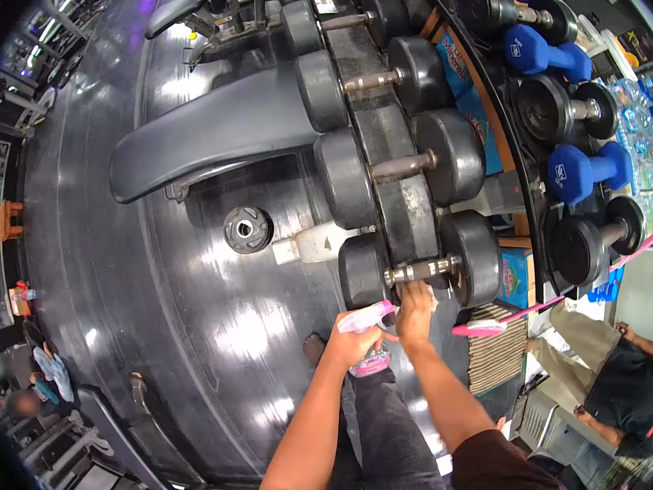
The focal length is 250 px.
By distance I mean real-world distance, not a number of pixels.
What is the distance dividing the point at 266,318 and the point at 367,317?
84.4 cm

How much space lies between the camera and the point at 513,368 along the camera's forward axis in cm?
118.6

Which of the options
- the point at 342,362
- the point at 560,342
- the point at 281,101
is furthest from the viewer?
the point at 560,342

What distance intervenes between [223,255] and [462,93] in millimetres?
1442

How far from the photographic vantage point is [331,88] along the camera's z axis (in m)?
0.393

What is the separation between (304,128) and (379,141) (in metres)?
0.219

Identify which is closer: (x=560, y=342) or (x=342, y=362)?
(x=342, y=362)

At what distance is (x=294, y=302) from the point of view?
1.102 meters

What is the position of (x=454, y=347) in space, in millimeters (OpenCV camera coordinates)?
(669, 543, 1132)

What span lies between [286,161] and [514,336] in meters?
1.628

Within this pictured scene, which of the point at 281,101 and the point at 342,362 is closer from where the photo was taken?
the point at 342,362

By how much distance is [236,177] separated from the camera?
1.066 m

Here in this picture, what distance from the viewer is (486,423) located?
26.6 centimetres

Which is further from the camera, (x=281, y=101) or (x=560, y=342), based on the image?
(x=560, y=342)

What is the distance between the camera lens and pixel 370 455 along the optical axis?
0.458 m

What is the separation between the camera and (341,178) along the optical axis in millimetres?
383

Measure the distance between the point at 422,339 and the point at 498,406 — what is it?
1.663 metres

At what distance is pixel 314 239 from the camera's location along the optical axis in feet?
2.205

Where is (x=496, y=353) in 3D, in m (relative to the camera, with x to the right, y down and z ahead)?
(1.002, 0.648, 1.144)

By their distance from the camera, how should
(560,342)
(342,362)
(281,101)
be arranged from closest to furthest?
(342,362) < (281,101) < (560,342)

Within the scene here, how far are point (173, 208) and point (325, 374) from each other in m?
1.110

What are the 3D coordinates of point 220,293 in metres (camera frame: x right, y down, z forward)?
(-0.498, 0.227, 1.098)

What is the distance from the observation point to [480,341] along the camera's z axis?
3.769 feet
